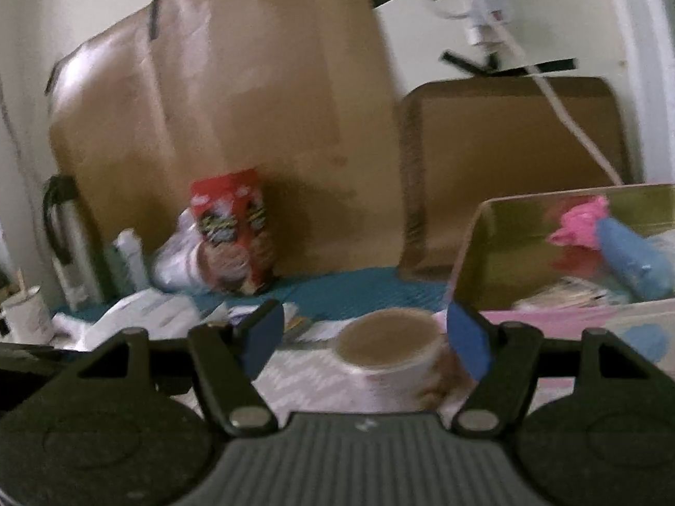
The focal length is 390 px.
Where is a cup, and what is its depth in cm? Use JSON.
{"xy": [389, 352], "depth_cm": 25.2}
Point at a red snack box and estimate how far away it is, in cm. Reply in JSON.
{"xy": [228, 205], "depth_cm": 52.5}
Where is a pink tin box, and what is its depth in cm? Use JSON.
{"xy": [507, 258], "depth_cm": 46.5}
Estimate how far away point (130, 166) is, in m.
0.658
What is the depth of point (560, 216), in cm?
46.0
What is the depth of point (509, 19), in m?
0.462
